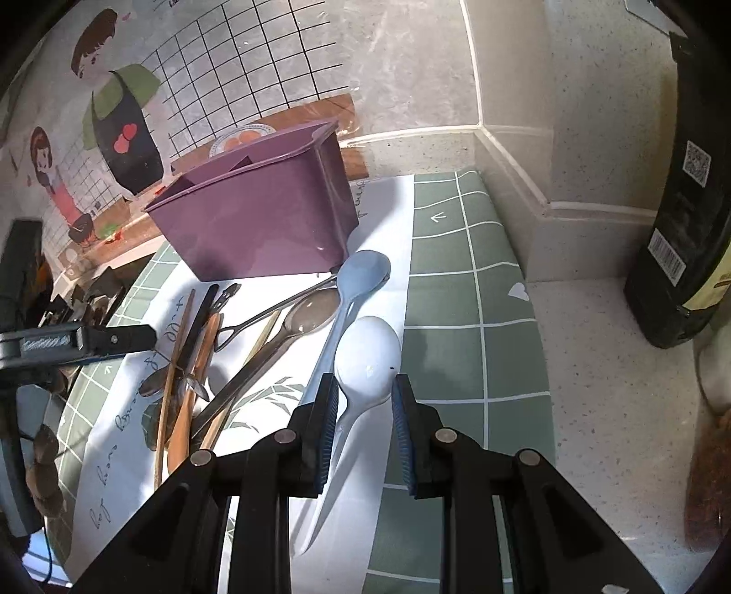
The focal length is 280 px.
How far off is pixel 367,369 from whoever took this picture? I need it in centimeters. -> 11.5 cm
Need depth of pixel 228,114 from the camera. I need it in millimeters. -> 276 mm
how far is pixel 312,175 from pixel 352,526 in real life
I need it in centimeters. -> 20.5 cm
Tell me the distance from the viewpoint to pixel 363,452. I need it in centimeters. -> 13.2 cm
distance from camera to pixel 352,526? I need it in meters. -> 0.107 m
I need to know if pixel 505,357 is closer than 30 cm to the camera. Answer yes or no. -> Yes
